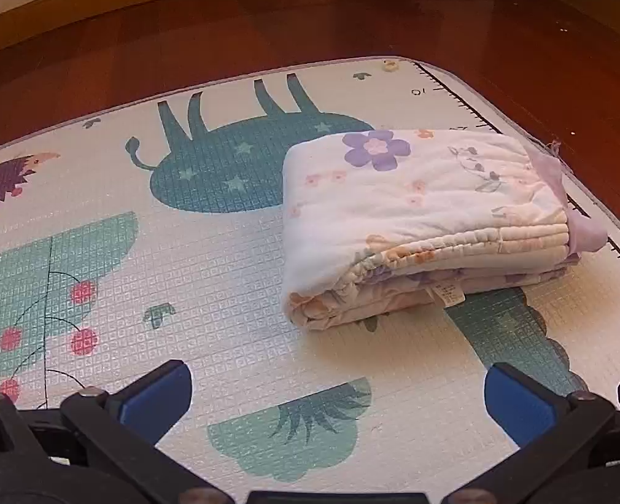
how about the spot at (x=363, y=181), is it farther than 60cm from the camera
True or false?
False.

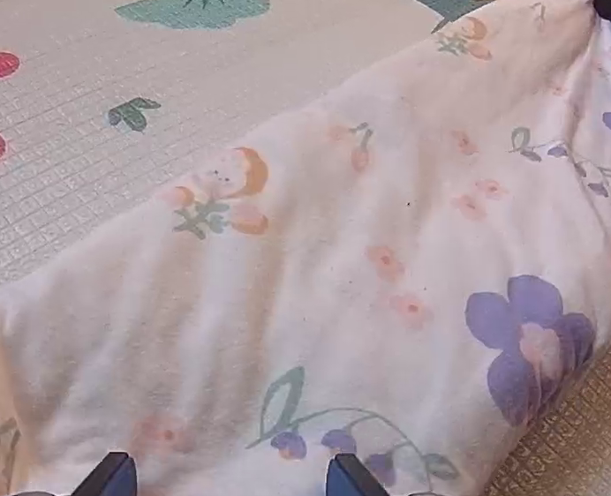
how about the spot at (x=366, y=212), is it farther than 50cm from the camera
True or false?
False.

